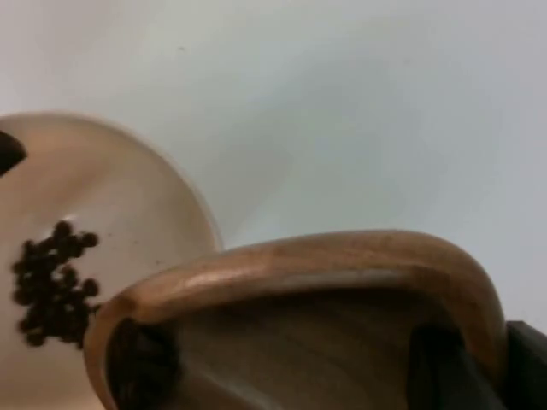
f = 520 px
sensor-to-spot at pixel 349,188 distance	408 mm
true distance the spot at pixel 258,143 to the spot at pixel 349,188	79 mm
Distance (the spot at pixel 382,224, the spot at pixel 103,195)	213 mm
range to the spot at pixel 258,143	404 mm
